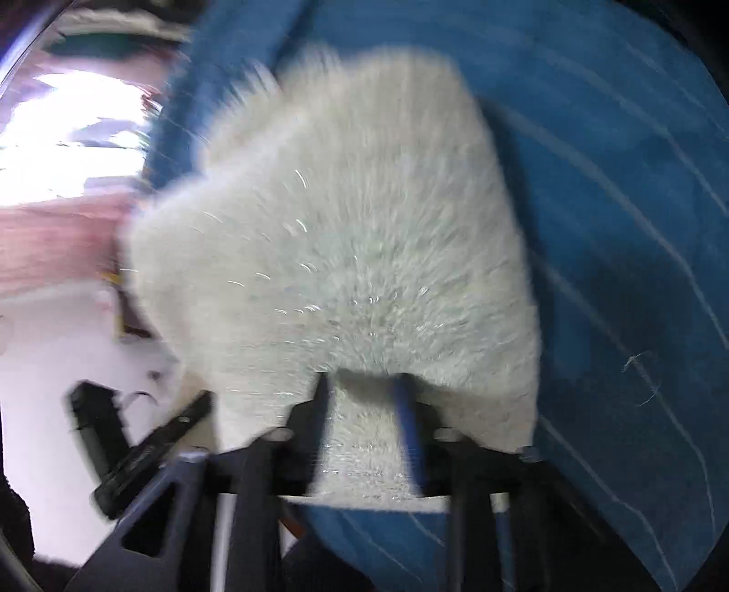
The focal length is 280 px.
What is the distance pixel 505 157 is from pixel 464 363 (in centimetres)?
8.5

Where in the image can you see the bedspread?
(615, 227)

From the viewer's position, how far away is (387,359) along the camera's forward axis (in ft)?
0.403

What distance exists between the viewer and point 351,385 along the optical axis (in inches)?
5.20

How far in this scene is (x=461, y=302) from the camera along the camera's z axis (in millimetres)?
106

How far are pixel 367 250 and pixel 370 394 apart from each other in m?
0.066

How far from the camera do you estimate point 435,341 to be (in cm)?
11.4

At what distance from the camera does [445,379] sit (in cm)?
11.7

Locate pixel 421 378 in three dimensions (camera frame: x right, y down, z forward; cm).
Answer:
(2.3, 2.9, 12.0)

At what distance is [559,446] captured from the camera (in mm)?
94

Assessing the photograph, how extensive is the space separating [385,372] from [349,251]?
55 millimetres

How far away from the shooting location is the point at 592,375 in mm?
83

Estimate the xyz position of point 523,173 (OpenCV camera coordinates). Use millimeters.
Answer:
(57, -52, 85)

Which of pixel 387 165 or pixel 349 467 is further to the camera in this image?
pixel 349 467

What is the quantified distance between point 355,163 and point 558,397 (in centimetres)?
12.3

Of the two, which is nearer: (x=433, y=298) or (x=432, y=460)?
(x=432, y=460)

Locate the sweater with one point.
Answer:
[346, 227]

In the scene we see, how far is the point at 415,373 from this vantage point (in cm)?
12.1
